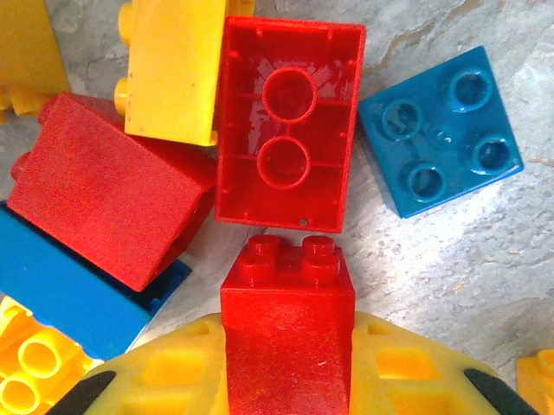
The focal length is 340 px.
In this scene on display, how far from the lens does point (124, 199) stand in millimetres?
78

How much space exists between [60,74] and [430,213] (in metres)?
0.12

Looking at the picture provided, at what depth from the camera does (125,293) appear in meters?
0.09

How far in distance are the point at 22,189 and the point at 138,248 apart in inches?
1.20

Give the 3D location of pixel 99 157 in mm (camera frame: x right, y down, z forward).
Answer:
(-41, -11, 77)

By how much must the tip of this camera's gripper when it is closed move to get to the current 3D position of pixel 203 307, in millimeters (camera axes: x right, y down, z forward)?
(-28, -1, 24)

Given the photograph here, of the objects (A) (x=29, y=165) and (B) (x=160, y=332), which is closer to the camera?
(A) (x=29, y=165)

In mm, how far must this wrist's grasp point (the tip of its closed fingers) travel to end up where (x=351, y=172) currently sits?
51

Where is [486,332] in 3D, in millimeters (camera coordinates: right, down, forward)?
(67, 41, 110)

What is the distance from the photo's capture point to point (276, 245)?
9.5cm

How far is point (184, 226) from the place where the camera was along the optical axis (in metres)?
0.09

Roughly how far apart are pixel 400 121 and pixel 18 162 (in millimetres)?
93

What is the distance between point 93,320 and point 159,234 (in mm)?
30

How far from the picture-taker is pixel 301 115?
3.22 inches

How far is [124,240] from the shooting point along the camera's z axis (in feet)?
0.26

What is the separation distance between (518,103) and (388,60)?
1.53 inches

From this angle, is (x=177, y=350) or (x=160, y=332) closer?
(x=177, y=350)

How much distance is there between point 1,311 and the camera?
0.323 ft

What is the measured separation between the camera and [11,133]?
0.11 m

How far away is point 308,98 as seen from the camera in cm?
8.4

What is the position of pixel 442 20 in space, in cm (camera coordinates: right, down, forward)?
(4.5, -5.2, 9.3)

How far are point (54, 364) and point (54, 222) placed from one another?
5.2 centimetres

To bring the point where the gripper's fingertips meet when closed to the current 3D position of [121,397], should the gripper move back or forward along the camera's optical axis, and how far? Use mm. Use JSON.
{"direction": "back", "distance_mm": 35}

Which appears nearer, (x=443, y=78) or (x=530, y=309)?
(x=443, y=78)

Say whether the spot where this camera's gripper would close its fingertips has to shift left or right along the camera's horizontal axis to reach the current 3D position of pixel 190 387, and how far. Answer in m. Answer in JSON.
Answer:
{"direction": "left", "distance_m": 0.018}
